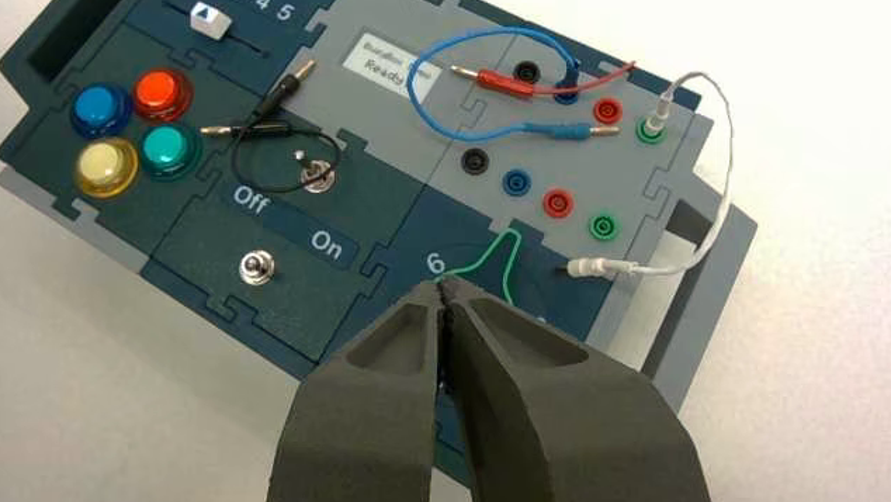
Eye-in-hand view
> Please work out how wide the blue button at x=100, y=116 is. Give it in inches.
About 1.1 inches.
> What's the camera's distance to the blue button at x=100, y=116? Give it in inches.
About 12.2 inches.
